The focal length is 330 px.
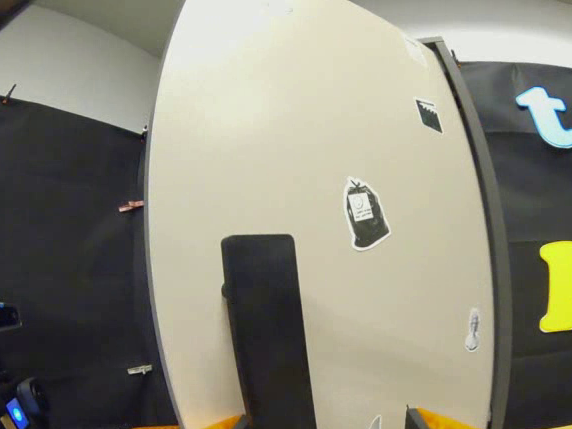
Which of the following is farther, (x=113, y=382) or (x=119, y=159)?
(x=119, y=159)

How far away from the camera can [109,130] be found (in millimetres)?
1172

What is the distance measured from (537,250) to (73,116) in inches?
71.12

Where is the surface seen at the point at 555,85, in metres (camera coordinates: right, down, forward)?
(0.855, -0.562, 0.707)

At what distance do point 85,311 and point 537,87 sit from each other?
1.72m

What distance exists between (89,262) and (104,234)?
123 mm

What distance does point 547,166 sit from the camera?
69.5 centimetres

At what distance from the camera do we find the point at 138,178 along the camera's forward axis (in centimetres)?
115.4

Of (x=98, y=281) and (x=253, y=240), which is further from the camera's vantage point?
(x=98, y=281)

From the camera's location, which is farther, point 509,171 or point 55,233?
point 55,233

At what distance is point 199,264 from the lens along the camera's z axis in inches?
4.90

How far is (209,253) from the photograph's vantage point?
5.05 inches

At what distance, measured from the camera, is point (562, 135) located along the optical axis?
0.68 meters

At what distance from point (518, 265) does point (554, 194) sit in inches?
10.52

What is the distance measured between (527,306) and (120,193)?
140.6 centimetres

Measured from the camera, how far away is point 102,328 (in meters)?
0.89

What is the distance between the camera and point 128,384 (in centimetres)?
84.3

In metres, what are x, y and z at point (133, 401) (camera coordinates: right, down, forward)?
(-0.549, 0.678, 0.823)

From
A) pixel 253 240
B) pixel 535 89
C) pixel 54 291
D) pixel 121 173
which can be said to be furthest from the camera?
pixel 121 173

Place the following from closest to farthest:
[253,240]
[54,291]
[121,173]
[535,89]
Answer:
1. [253,240]
2. [535,89]
3. [54,291]
4. [121,173]

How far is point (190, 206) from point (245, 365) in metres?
0.07

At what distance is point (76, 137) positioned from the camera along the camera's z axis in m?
1.11

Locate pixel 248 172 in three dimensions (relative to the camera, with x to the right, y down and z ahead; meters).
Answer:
(-0.018, -0.023, 0.151)
